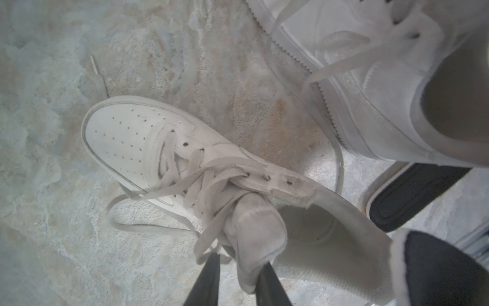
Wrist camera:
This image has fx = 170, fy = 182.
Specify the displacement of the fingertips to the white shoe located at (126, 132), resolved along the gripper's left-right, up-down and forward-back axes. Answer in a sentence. Shift 99 millimeters left, 40 millimeters up and 85 millimeters forward.
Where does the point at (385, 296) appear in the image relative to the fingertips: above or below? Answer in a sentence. The point at (385, 296) appears below the fingertips in the image.
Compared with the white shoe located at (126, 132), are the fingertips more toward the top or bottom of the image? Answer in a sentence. The fingertips are closer to the bottom edge than the white shoe located at (126, 132).
